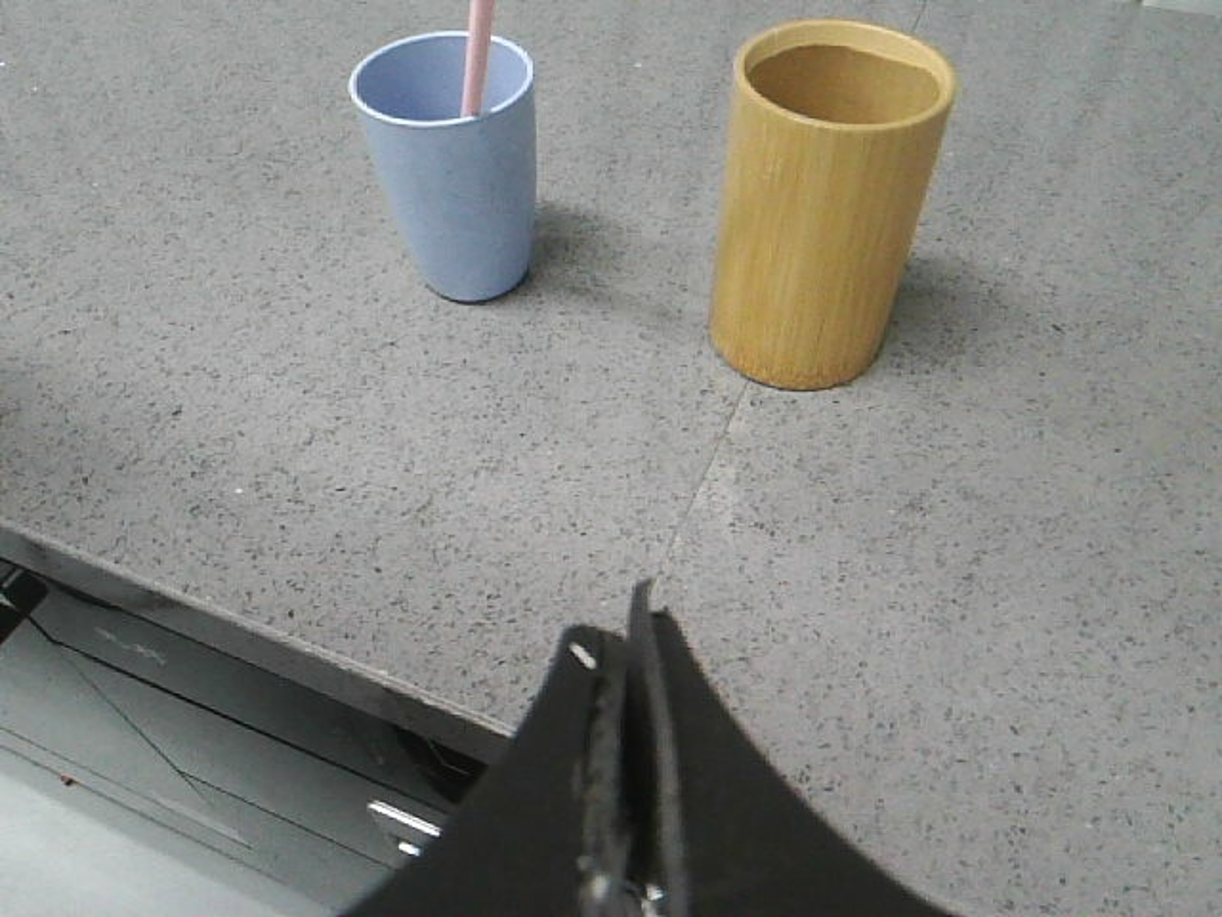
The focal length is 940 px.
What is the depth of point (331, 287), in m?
0.481
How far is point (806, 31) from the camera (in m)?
0.377
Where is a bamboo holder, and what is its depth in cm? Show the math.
Position in the image: (842, 104)
Endpoints: (726, 177), (913, 232)
Apparent span = √((913 - 726)² + (232 - 177)²) = 195 px
Physical span ≈ 7.7 cm
Distance from the camera = focal length × physical span / apparent span = 940 × 7.7 / 195 = 37.1 cm
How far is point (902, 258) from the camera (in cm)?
38.6
